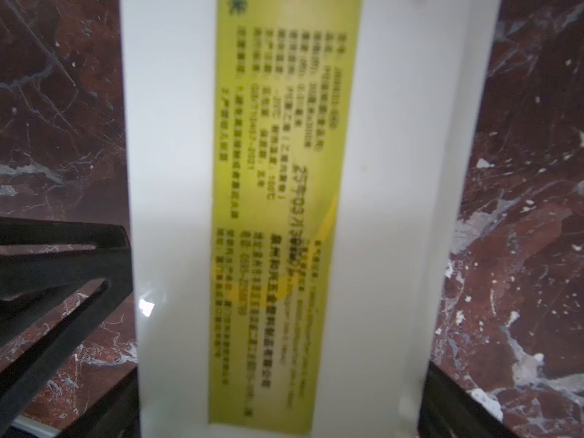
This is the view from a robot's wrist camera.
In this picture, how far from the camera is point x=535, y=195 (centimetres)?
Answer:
About 13.9 cm
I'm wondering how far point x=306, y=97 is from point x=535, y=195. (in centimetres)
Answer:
About 15.6 cm
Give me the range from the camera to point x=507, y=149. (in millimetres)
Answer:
About 136 mm
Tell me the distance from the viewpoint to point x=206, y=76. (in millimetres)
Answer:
About 52 mm
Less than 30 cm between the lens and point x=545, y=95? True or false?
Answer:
True
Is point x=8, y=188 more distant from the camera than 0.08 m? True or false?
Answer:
True
